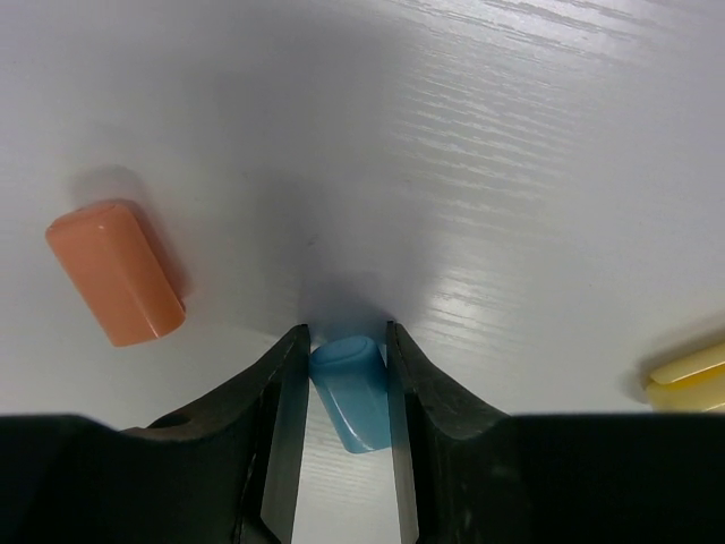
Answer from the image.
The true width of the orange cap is 0.022 meters.
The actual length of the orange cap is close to 0.041 meters.
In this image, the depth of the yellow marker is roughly 0.145 meters.
